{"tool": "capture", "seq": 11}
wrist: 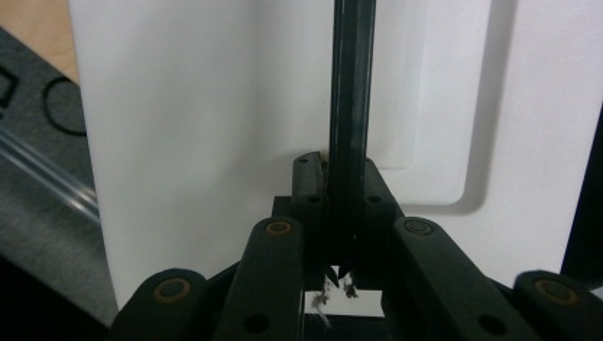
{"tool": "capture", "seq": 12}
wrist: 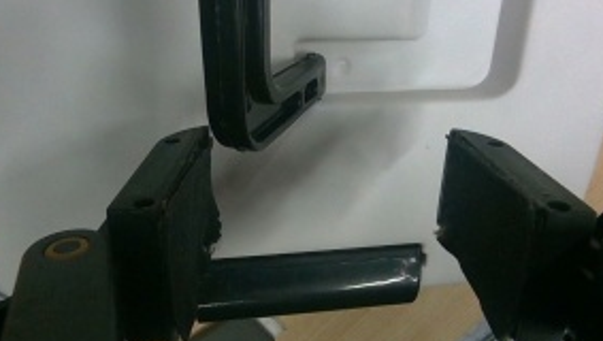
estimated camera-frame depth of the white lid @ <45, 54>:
9.9cm
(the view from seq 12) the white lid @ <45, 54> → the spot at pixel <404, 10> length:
8.4cm
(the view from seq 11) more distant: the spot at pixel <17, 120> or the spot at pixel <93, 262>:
the spot at pixel <93, 262>
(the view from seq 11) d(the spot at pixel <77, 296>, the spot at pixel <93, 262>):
15.2cm
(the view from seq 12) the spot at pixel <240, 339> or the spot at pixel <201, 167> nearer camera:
the spot at pixel <201, 167>
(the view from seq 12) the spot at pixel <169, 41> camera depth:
8.9cm
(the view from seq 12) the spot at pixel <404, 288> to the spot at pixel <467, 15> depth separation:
2.1cm
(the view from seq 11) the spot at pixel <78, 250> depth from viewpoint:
101.1cm
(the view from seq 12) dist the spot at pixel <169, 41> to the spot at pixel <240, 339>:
12.0cm
